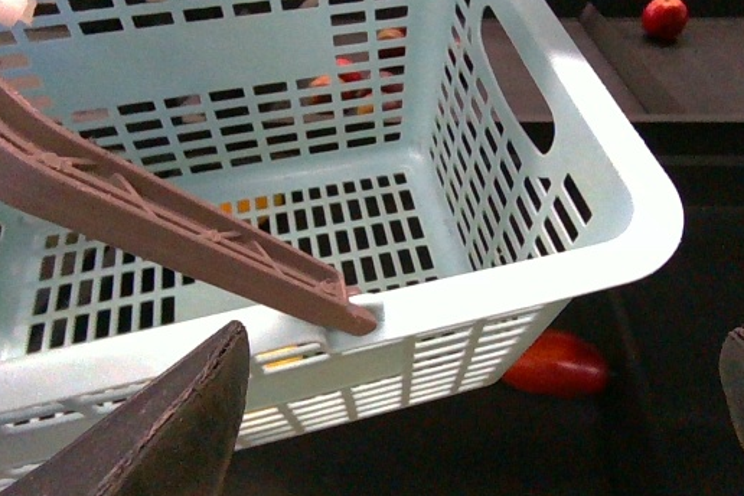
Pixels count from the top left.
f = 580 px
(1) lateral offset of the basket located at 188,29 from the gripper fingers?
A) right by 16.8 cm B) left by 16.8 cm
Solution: B)
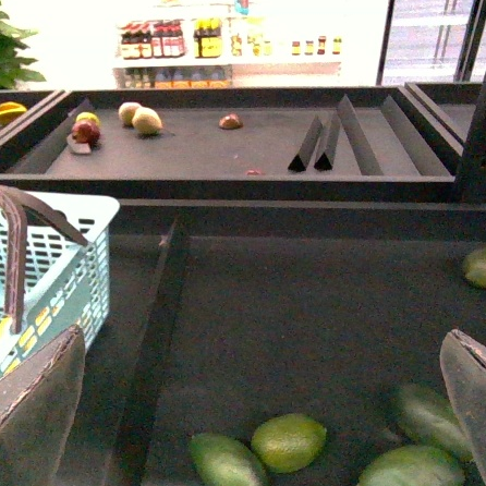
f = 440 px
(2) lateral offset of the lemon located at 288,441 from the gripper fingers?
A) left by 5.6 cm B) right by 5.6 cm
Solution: B)
